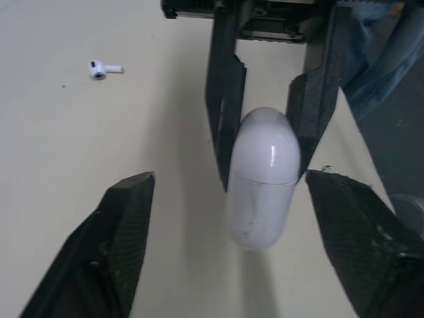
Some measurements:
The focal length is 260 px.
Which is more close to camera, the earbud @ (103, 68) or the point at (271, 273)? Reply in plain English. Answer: Comparing the earbud @ (103, 68) with the point at (271, 273), the nearer to the camera is the point at (271, 273).
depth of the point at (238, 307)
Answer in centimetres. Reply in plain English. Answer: Measured from the camera, the point at (238, 307) is 13.2 centimetres away.
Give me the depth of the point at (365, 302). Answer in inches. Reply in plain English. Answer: The range from the camera to the point at (365, 302) is 2.6 inches.
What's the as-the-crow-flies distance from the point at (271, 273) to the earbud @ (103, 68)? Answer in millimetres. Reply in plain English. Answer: The 3D distance between the point at (271, 273) and the earbud @ (103, 68) comes to 211 millimetres.
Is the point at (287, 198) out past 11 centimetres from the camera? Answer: no
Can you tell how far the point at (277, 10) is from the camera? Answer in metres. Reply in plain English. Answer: The point at (277, 10) is at a depth of 0.111 metres.
